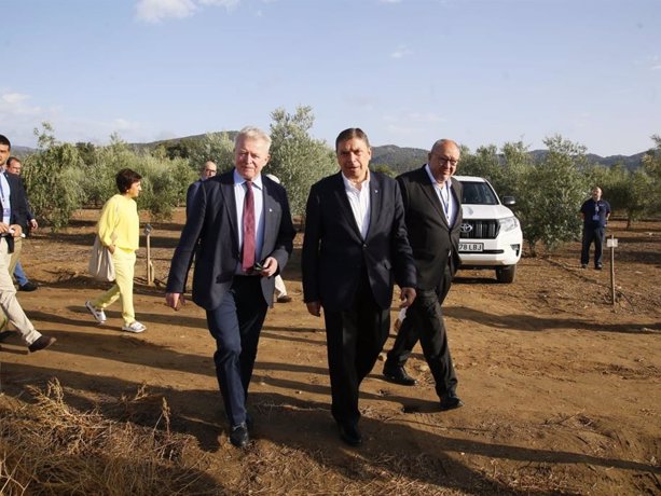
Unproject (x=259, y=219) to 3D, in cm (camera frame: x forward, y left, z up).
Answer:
(365, 47, 19)

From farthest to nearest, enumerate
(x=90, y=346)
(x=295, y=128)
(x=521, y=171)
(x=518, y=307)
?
(x=521, y=171) → (x=295, y=128) → (x=518, y=307) → (x=90, y=346)

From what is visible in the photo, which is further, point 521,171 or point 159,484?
point 521,171

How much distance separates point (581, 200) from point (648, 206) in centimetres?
883

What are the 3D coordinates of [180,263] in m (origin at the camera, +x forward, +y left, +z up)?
(3.55, 0.96, -0.10)

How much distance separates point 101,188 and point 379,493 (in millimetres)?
20289

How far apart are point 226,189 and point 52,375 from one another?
2581 mm

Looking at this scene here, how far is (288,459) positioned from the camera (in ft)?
11.6

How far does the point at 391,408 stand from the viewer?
4.30 metres

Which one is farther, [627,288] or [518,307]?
[627,288]

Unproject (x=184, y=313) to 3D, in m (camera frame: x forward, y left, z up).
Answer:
(7.66, 2.00, -0.90)

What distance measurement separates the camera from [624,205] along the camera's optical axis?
27.1m

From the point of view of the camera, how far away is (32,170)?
17.5m

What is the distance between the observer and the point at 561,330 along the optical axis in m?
7.42

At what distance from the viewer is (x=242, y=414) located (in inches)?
142

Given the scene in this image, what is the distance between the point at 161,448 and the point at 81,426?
2.00 ft

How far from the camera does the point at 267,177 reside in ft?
12.9

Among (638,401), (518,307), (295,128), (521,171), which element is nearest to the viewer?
(638,401)

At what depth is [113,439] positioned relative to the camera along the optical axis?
370 cm

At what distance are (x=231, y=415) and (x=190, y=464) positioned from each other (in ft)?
1.23

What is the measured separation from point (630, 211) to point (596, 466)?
87.6ft

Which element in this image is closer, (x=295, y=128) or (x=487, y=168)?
(x=295, y=128)

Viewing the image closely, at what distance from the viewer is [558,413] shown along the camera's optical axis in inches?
168
